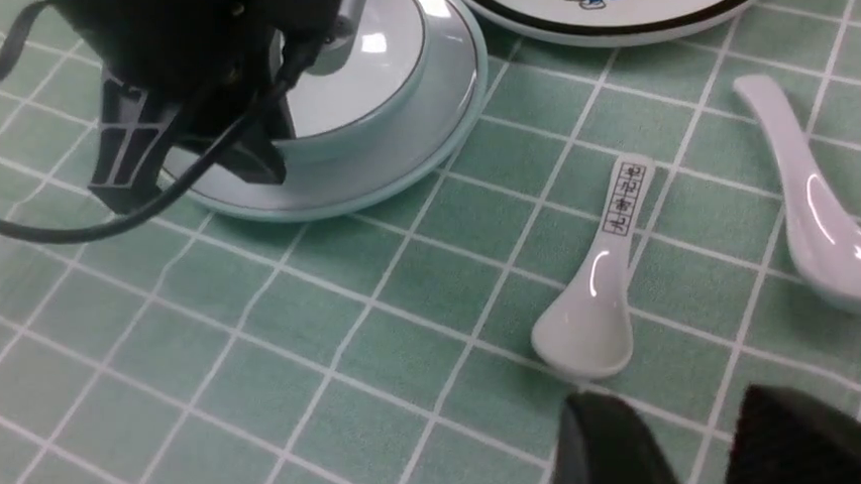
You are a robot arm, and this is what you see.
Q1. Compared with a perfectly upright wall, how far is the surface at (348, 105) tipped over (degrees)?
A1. Approximately 81 deg.

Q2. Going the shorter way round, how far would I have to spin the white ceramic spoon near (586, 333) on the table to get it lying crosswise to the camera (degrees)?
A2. Approximately 65 deg.

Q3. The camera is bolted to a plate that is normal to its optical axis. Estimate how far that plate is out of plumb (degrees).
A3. Approximately 56 deg.

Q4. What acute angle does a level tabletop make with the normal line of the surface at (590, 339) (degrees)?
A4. Approximately 67 deg.

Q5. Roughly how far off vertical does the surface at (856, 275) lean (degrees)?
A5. Approximately 73 deg.

